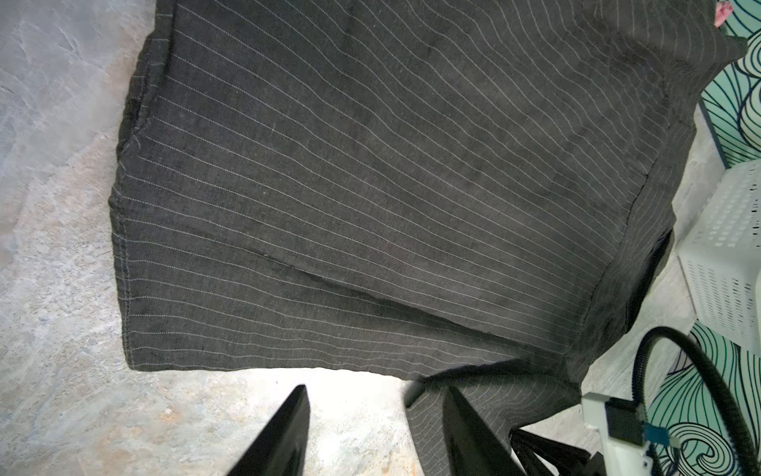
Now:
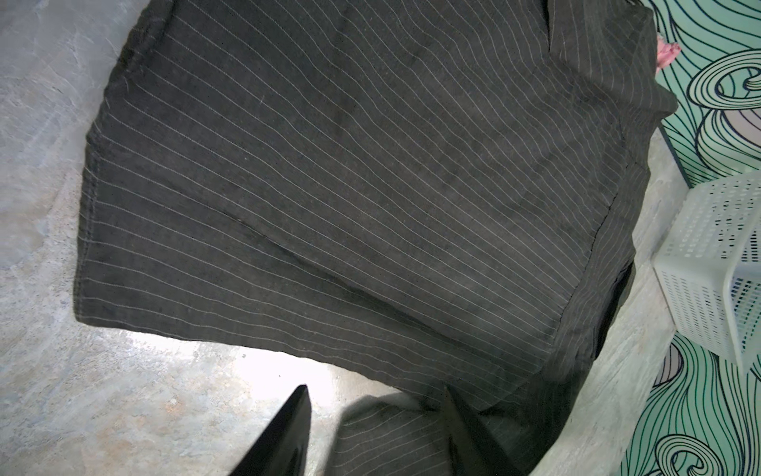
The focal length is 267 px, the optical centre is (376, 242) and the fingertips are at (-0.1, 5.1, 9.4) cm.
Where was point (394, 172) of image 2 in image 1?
[415, 178]
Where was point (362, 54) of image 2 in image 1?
[373, 56]
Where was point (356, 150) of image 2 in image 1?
[374, 163]
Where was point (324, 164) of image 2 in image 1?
[343, 183]
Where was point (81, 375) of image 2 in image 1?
[70, 390]
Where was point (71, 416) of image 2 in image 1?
[65, 429]
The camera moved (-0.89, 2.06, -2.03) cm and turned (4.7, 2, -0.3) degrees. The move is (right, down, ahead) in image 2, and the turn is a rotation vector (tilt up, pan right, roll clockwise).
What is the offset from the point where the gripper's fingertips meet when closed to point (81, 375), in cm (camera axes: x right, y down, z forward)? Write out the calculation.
In image 1: (70, 390)
Lens distortion: small
Without the rotation = (70, 390) rotated by (-4.7, -2, 0.3) degrees = (29, 426)
Disparity in x = 29 - 81 = -52 px
Pixels from centre = 29 - 376 = -347 px
Depth = (focal length · move right - pixels from centre · move ahead) / disparity = (267 · (-0.89) - (-347) · (-2.03)) / (-52) = (-237.63 - 704.41) / (-52) = -942.04 / (-52) = 18.1 cm
Right of the camera ≈ -20.1 cm
Down from the camera ≈ 8.4 cm
Offset = (right, down, depth) - fingertips = (-20.1, 8.4, 18.1) - (-0.1, 5.1, 9.4) = (-20.0, 3.3, 8.7) cm
Is that point where the fingertips would close? no
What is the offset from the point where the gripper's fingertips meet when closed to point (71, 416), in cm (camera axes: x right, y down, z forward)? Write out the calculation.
In image 1: (65, 429)
Lens distortion: small
Without the rotation = (65, 429) rotated by (-4.7, -2, 0.3) degrees = (19, 472)
Disparity in y = 472 - 416 = 56 px
Pixels from centre = 472 - 242 = 230 px
Depth = (focal length · move down - pixels from centre · move ahead) / disparity = (267 · 2.06 - 230 · (-2.03)) / 56 = (550.02 - (-466.9)) / 56 = 1016.92 / 56 = 18.2 cm
Right of the camera ≈ -20.9 cm
Down from the camera ≈ 11.1 cm
Offset = (right, down, depth) - fingertips = (-20.9, 11.1, 18.2) - (-0.1, 5.1, 9.4) = (-20.8, 6.0, 8.8) cm
Is that point where the fingertips would close? no
